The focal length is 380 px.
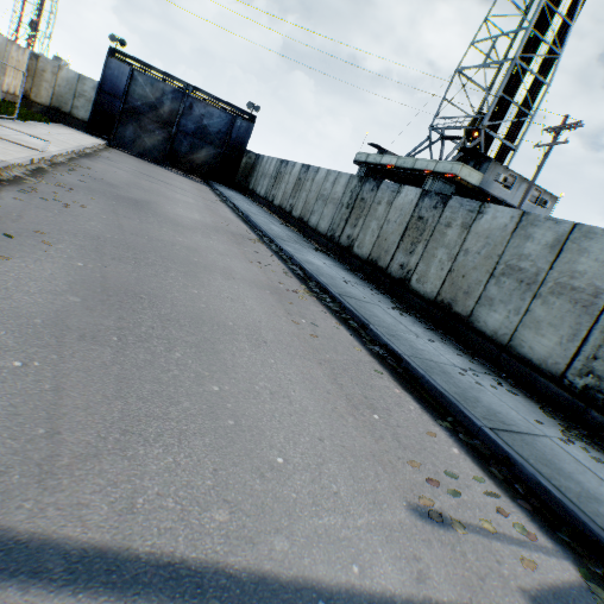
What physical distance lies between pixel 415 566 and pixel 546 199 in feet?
95.2

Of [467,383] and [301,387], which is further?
[467,383]

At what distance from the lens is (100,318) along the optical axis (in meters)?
4.27

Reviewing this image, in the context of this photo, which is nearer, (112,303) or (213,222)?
(112,303)

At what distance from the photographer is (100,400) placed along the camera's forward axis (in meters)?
3.12

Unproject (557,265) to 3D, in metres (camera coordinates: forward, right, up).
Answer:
(7.82, 5.17, 0.77)

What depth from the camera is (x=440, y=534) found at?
11.0 feet

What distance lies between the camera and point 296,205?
20.4 metres

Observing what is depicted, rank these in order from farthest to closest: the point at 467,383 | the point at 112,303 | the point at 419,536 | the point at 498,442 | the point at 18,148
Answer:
1. the point at 18,148
2. the point at 467,383
3. the point at 498,442
4. the point at 112,303
5. the point at 419,536

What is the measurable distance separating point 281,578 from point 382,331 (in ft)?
18.9

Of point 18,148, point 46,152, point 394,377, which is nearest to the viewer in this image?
point 394,377

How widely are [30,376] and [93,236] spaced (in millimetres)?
4425

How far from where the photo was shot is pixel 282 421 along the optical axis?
389cm

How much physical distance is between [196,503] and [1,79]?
28574 mm

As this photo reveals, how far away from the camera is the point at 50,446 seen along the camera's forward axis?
255 cm

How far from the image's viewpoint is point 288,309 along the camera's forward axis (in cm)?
731

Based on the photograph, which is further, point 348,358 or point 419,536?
point 348,358

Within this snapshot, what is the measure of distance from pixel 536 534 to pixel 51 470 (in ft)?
14.0

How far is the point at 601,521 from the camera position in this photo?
4233mm

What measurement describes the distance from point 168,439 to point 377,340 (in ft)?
16.8

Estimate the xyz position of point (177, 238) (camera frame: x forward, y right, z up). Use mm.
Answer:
(9031, -3009, 1568)

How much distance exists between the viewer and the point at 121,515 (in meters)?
2.34

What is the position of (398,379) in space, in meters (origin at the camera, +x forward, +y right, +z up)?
(6.24, 1.54, -1.21)
